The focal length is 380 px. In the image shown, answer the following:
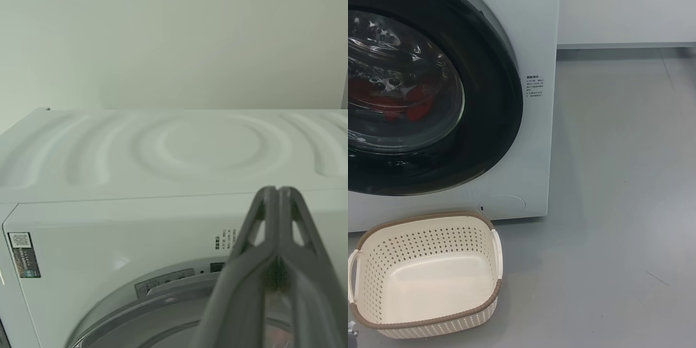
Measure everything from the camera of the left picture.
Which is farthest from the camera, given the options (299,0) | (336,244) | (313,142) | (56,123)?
(299,0)

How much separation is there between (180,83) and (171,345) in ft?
1.98

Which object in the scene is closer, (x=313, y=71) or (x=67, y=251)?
(x=67, y=251)

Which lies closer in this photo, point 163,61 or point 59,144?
point 59,144

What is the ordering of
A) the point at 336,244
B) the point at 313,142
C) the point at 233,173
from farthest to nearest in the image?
the point at 313,142 → the point at 233,173 → the point at 336,244

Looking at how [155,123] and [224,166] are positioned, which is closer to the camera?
[224,166]

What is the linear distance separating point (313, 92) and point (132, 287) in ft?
2.25

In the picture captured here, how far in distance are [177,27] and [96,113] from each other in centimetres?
29.5

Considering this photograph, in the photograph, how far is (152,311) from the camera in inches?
17.78

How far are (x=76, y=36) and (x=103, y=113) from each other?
0.835ft

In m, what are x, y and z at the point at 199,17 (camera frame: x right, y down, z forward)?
(0.056, -0.353, 0.846)

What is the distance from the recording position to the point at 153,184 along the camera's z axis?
0.50 m

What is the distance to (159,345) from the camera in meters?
0.51

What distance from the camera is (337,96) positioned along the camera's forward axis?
917 millimetres

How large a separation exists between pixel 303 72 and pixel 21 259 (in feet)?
2.41

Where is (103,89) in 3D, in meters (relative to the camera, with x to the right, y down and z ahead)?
(-0.159, -0.198, 0.930)

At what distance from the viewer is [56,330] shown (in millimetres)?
515

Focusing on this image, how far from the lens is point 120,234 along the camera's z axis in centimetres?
44.7

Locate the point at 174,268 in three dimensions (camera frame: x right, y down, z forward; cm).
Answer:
(0.2, 11.4, 46.8)

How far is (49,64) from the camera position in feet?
2.96

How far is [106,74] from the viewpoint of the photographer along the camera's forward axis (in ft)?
2.99

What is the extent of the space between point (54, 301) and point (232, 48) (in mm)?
649

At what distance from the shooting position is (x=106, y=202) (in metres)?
0.47
